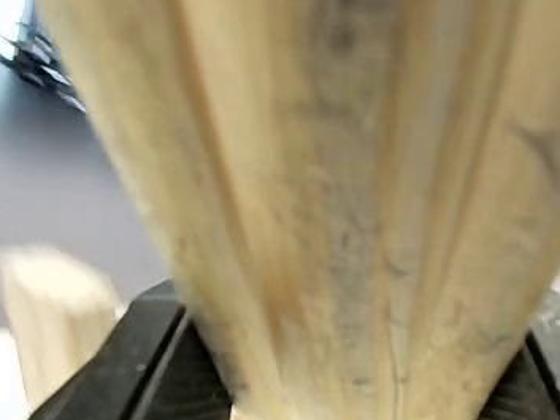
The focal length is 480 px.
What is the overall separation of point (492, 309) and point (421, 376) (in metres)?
0.014

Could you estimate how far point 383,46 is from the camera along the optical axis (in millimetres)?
36

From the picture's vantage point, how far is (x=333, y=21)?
0.035m

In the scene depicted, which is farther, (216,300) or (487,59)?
(216,300)

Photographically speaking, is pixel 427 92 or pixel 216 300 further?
pixel 216 300

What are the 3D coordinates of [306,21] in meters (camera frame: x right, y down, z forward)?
(0.002, -0.013, 0.036)

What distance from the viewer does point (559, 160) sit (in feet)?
0.129

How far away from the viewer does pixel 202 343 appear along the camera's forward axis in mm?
72

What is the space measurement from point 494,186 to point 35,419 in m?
0.057

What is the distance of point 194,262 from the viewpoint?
5.7 centimetres

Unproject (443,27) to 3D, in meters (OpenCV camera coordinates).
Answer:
(0.012, -0.013, 0.035)

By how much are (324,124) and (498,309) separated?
0.099 feet

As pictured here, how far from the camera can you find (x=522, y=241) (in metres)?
0.045

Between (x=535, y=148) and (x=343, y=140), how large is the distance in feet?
0.054

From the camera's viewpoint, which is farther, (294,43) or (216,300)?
(216,300)

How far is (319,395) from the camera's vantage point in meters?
0.067

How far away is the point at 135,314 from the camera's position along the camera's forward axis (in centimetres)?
7.2

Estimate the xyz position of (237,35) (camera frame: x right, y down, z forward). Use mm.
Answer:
(-3, -13, 38)

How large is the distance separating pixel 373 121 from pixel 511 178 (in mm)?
14

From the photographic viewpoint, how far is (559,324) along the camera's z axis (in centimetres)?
5.9
